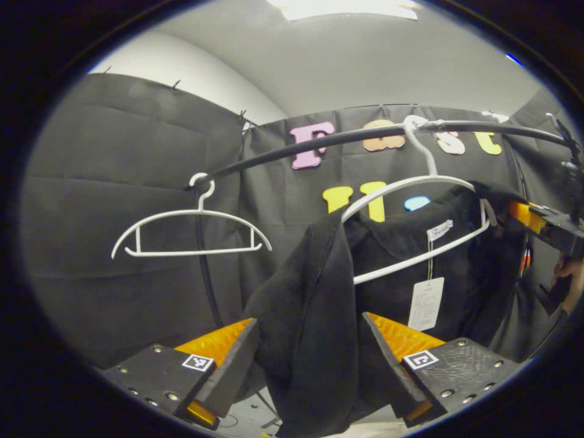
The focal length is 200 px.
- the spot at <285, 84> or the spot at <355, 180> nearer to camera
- the spot at <355, 180>
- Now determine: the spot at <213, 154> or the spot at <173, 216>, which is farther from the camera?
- the spot at <213, 154>
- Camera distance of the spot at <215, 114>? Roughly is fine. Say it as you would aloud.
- one thousand eighty-seven millimetres
